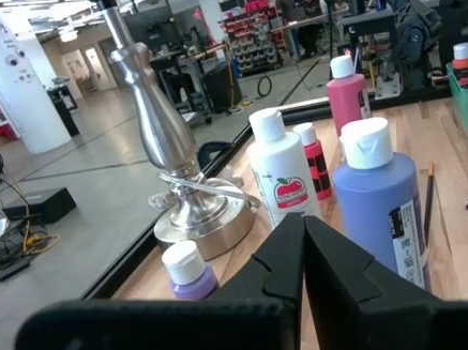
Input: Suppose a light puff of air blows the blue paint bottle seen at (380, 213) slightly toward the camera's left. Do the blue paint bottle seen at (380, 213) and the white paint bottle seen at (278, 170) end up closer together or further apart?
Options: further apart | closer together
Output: closer together
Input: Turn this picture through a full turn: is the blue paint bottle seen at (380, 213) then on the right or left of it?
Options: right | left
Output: right
